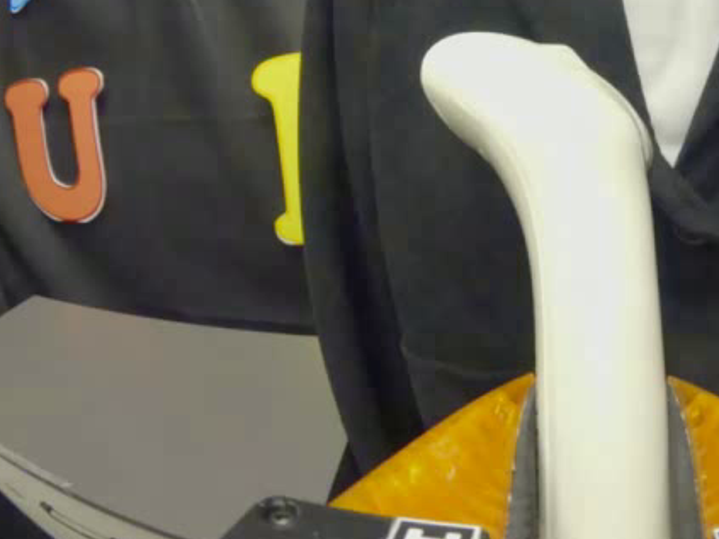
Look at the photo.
### Next, the distance between the surface at x=162, y=249 and the white garment steamer at x=587, y=293. No need to be exact.
91 cm.

### Depth to the white garment steamer at x=587, y=293, please. No need to be exact.
11 cm.

### Which is further into the scene, the surface at x=352, y=293 or the surface at x=379, y=174?
The surface at x=352, y=293.

### Which object, the surface at x=162, y=249 or the surface at x=424, y=165, has more distance to the camera?
The surface at x=162, y=249.

### Give me the depth of the surface at x=157, y=84. No need to be exact.
79 cm.

### Length of the straight line joining the surface at x=424, y=165 and the surface at x=352, y=293? No need to be exact.
11 cm.

### The surface at x=160, y=220 — depth? No need to be exact.
90 cm.

